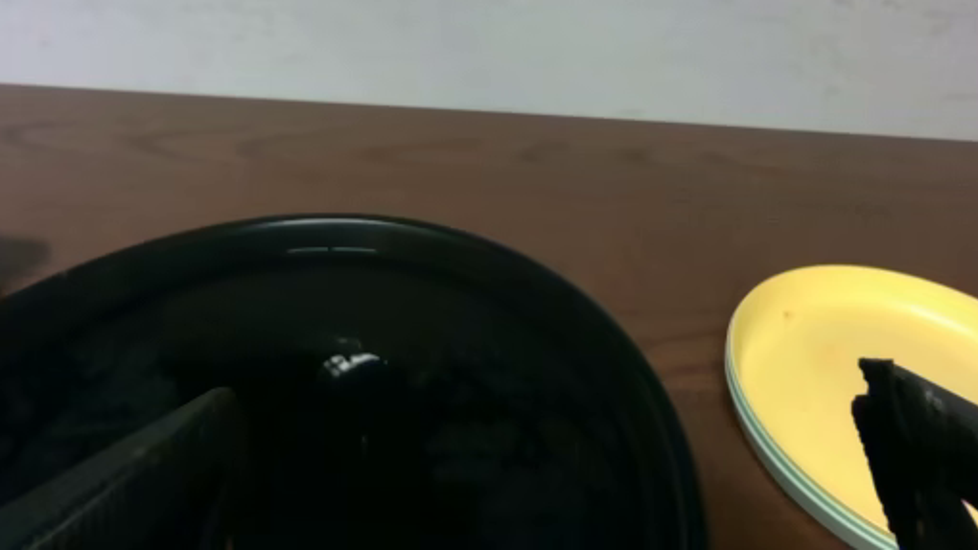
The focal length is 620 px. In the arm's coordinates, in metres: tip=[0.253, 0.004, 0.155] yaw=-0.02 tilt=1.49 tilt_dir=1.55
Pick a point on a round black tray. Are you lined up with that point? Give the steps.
Round black tray: pixel (514, 451)
Spot straight below the gripper: below the picture
Offset right in the picture ≈ 0.000 m
Offset up in the picture ≈ 0.124 m
Picture right, in the arm's axes = (cos(yaw), sin(yaw)) = (cos(-0.02), sin(-0.02)) = (1.000, -0.020)
Picture up, in the arm's axes = (-sin(yaw), cos(yaw)) = (0.020, 1.000)
Move = offset right × picture right + offset up × picture up = 0.000 × (1.000, -0.020) + 0.124 × (0.020, 1.000) = (0.002, 0.124) m
New position = tip + move = (0.253, 0.004) + (0.002, 0.124) = (0.255, 0.128) m
Distance to move = √(0.002² + 0.124²) = 0.124 m
Lined up (within 0.02 m)? 0.124 ≥ 0.02, so no
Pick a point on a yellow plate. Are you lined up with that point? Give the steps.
Yellow plate: pixel (825, 317)
Spot straight below the gripper: below the picture
Offset right in the picture ≈ 0.180 m
Offset up in the picture ≈ 0.223 m
Picture right, in the arm's axes = (cos(yaw), sin(yaw)) = (cos(-0.02), sin(-0.02)) = (1.000, -0.020)
Picture up, in the arm's axes = (-sin(yaw), cos(yaw)) = (0.020, 1.000)
Move = offset right × picture right + offset up × picture up = 0.180 × (1.000, -0.020) + 0.223 × (0.020, 1.000) = (0.184, 0.219) m
New position = tip + move = (0.253, 0.004) + (0.184, 0.219) = (0.437, 0.223) m
Distance to move = √(0.184² + 0.219²) = 0.286 m
Lined up (within 0.02 m)? 0.286 ≥ 0.02, so no
